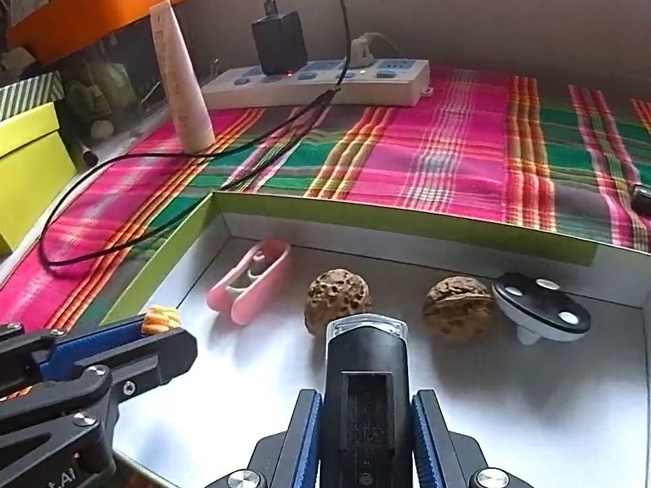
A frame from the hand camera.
[request] how big is the pink clip @ (256, 281) lengthwise
Give it in cm. Answer in JSON.
[reply] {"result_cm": 5}
[request] What depth would a depth sensor at the camera report for the pink clip @ (256, 281) (cm)? Answer in JSON.
[reply] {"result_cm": 19}
